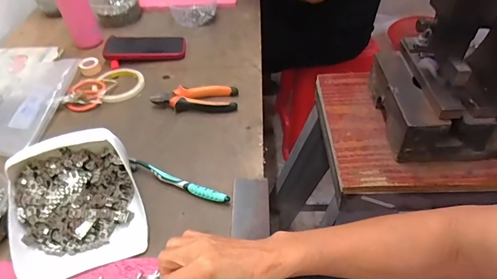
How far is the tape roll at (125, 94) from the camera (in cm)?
71.8
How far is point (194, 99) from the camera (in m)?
0.64
